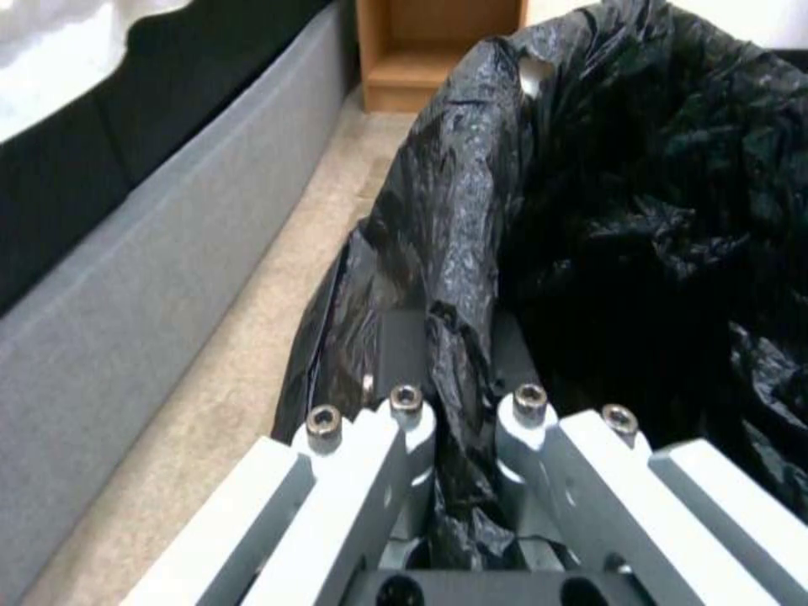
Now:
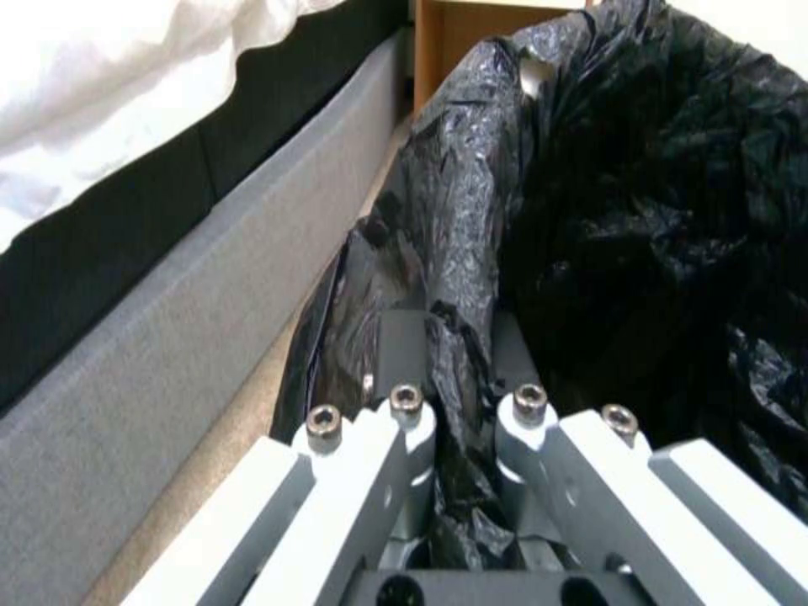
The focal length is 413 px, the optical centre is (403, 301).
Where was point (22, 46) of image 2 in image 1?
out of view
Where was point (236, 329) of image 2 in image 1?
[166, 320]
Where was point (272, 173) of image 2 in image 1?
[196, 153]
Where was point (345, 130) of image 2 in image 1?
[282, 101]
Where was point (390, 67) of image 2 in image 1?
[333, 33]
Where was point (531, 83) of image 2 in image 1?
moved
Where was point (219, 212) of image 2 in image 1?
[135, 198]
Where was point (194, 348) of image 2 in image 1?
[117, 344]
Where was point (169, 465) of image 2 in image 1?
[99, 468]
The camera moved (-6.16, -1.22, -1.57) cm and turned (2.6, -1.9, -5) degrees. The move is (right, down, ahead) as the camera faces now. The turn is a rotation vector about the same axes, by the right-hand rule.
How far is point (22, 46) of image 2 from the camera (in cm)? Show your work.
In image 1: out of view, so can't triangulate
Depth by eye ≈ 23.4 cm
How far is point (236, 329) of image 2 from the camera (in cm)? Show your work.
In image 1: (166, 320)
Lens distortion: small
Corrected for the turn = (166, 320) rotated by (-2.6, 1.9, 5) degrees = (182, 318)
Parallax in x = 182 − 236 = -54 px
Pixels from centre = 182 − 403 = -221 px
Depth = (focal length × move right − pixels from centre × move ahead) / parallax = (413 × (-6.16) − (-221) × (-1.57)) / (-54) = (-2544.08 − 346.97) / (-54) = -2891.05 / (-54) = 53.5 cm
